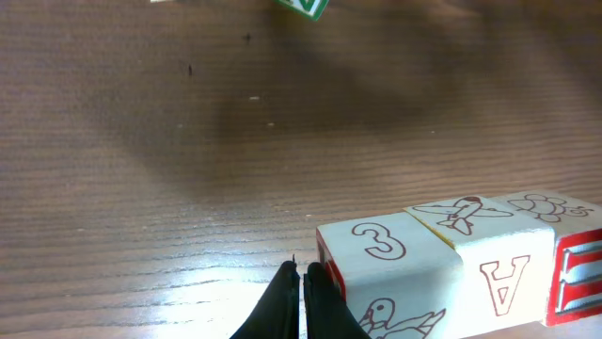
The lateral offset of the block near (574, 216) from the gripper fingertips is 84 mm right.
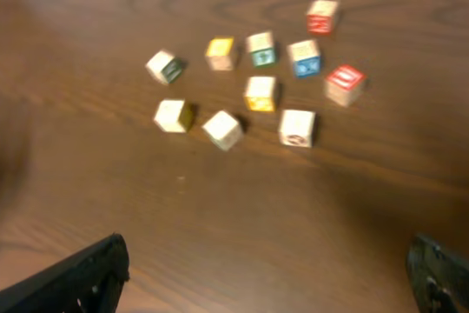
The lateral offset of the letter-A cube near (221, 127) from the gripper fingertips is 47 mm left.
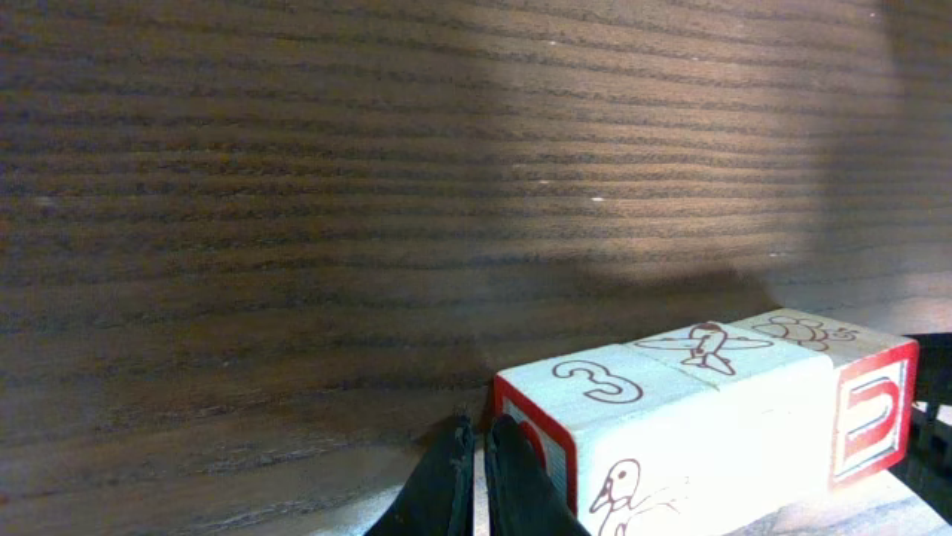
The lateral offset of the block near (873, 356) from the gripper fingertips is 83 mm right.
